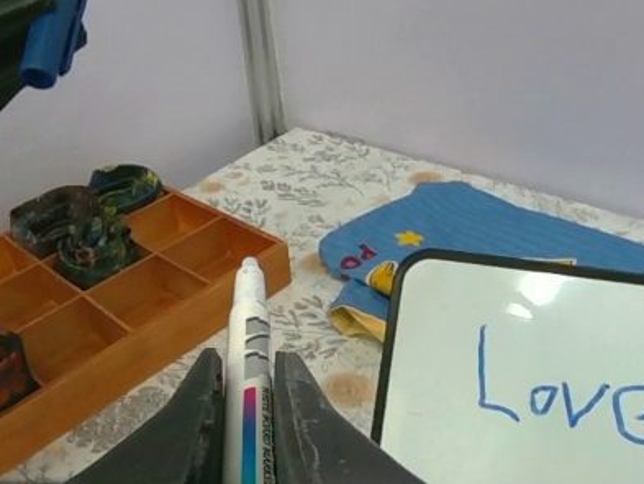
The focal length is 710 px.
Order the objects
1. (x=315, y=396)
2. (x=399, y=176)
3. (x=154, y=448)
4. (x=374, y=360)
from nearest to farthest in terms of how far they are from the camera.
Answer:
1. (x=154, y=448)
2. (x=315, y=396)
3. (x=374, y=360)
4. (x=399, y=176)

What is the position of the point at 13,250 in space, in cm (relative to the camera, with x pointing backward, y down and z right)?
(-69.2, 0.8, -31.2)

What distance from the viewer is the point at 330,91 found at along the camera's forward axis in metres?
0.932

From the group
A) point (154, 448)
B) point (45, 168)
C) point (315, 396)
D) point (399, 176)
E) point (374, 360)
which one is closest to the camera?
point (154, 448)

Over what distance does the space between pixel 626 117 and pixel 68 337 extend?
0.560m

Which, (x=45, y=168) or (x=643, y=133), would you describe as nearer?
(x=643, y=133)

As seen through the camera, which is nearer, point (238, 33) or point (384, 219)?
point (384, 219)

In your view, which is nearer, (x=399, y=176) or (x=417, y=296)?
(x=417, y=296)

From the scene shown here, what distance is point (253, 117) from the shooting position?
3.275 ft

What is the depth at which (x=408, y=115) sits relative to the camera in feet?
2.861

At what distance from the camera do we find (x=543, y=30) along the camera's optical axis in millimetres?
719

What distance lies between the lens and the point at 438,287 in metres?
0.379

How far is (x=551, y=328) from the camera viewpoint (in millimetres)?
356

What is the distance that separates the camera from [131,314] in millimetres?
642

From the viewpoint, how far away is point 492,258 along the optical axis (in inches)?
14.59

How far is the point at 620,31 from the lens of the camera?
26.59 inches

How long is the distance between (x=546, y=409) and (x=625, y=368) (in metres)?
0.041

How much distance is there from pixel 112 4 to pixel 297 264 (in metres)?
0.356

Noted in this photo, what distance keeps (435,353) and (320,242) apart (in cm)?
33.8

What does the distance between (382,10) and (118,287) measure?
0.436 meters

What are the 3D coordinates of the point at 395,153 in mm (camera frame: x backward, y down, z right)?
(-906, -109, 89)

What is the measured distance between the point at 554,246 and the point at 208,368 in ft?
2.004

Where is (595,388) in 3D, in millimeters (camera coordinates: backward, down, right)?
(-347, 70, 130)
